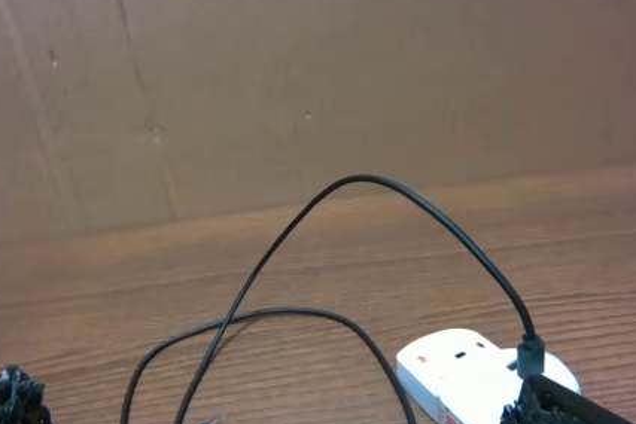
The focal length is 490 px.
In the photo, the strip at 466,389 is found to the right of the gripper.
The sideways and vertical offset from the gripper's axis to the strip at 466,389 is 9.6 cm to the right and 11.5 cm down.
